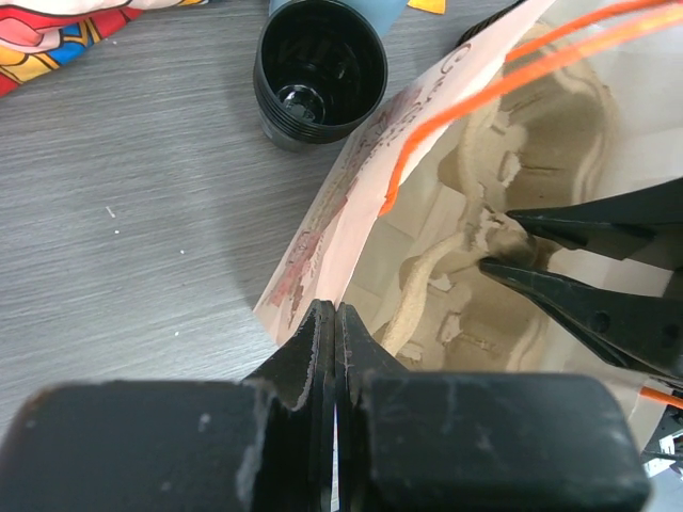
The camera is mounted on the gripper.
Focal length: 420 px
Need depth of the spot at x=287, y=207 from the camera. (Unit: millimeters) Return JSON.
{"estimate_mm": 398}
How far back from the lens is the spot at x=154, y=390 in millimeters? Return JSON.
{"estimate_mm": 33}
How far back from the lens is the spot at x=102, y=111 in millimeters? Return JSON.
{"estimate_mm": 353}
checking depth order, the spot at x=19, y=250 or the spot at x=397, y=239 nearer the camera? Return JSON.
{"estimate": "spot at x=397, y=239"}
